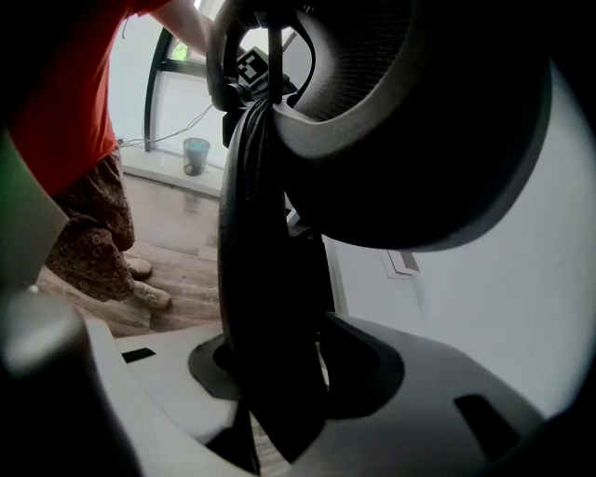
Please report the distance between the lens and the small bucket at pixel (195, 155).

92.8 cm

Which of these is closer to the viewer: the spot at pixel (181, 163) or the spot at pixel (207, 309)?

the spot at pixel (207, 309)

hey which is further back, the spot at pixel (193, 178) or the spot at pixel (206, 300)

the spot at pixel (193, 178)

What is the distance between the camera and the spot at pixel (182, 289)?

69.4 cm

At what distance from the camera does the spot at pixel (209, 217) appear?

106.3 cm

